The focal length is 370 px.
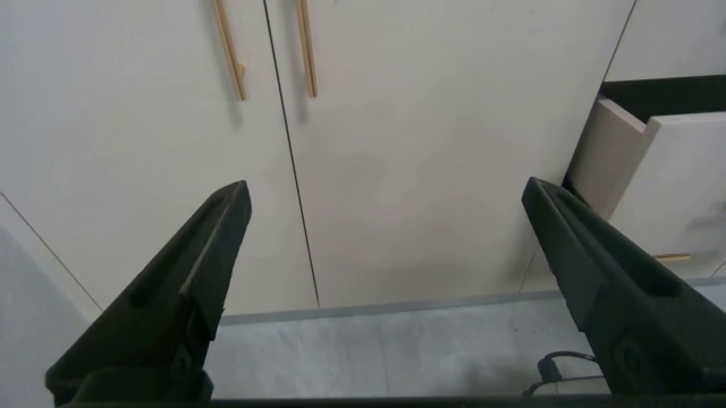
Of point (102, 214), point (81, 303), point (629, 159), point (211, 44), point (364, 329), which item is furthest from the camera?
point (364, 329)

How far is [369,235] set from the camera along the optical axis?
606mm

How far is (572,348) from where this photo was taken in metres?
0.775

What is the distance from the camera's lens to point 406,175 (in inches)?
20.95

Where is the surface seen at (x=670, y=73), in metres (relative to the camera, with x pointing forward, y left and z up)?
(0.464, -0.393, 0.172)

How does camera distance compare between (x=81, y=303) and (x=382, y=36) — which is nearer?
(x=382, y=36)

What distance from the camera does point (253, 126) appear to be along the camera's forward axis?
18.07 inches

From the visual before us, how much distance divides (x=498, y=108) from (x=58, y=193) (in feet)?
1.936

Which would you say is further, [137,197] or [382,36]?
[137,197]

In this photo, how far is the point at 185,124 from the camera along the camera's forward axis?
0.448 metres

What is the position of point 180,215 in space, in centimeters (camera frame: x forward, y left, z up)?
(54.5, 26.1, -1.0)

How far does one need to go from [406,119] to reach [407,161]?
0.064 m

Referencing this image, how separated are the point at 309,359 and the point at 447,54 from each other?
63.1 centimetres

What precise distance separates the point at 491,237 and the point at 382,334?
32.6cm

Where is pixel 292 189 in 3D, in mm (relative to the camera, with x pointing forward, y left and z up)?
(530, 96, 27)

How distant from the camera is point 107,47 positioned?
0.383 meters

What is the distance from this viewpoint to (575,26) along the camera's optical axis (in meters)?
0.416

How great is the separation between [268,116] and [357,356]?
21.15 inches

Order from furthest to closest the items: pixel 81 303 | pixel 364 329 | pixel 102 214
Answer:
pixel 364 329
pixel 81 303
pixel 102 214

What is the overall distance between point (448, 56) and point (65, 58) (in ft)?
1.344

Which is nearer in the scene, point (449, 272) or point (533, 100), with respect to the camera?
point (533, 100)

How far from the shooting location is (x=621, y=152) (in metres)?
0.473

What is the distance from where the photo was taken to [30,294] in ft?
1.906
